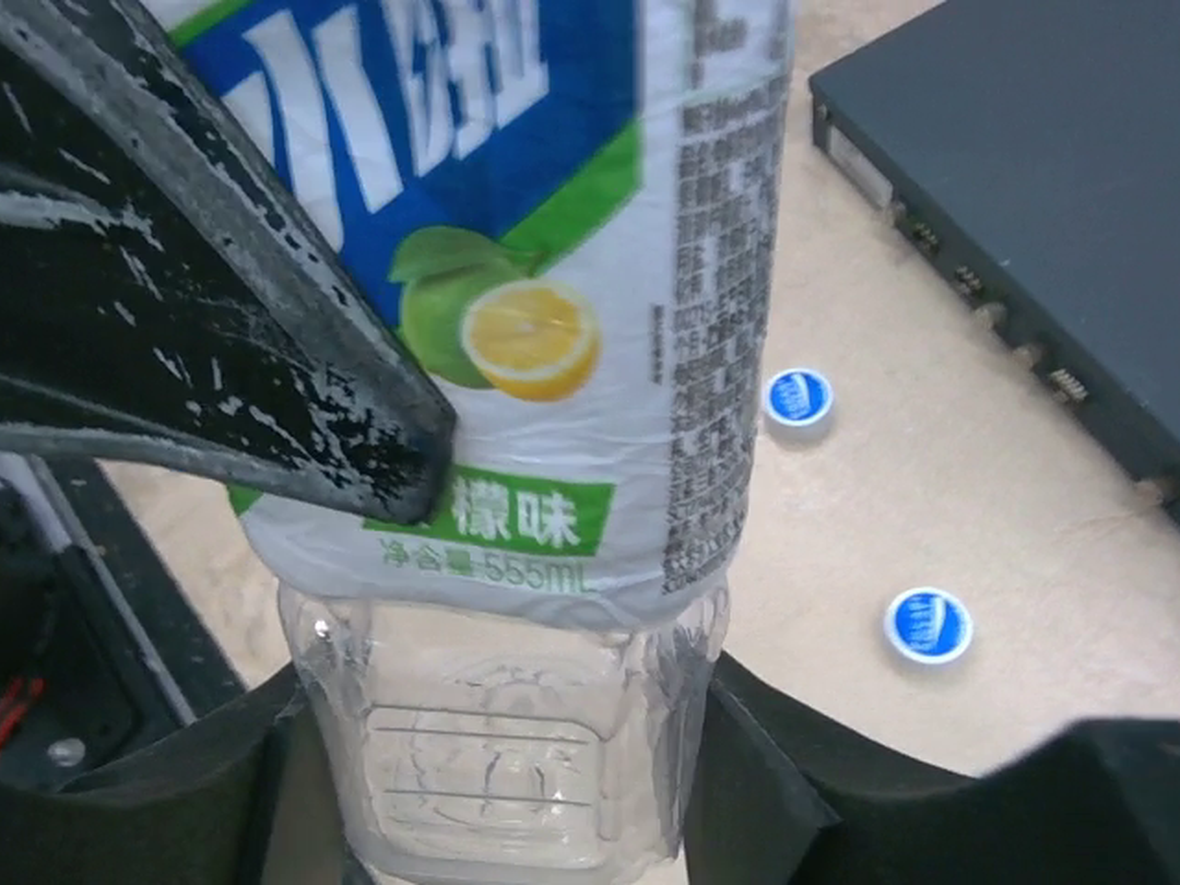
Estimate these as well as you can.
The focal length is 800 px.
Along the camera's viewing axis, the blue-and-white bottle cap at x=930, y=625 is 29.9 cm out.
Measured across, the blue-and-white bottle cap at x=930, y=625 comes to 3.1 cm.
